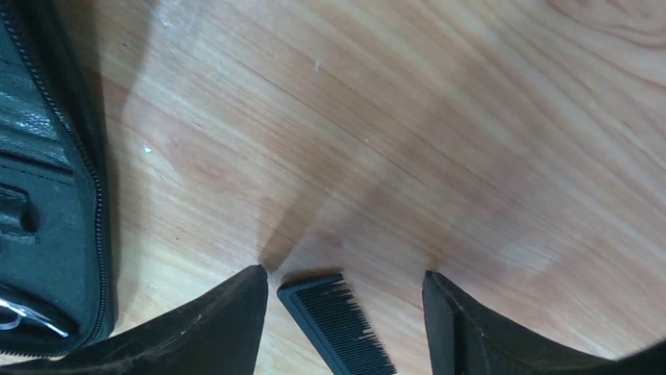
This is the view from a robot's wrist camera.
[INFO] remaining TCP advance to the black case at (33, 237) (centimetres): 0.5
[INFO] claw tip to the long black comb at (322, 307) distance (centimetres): 2.0
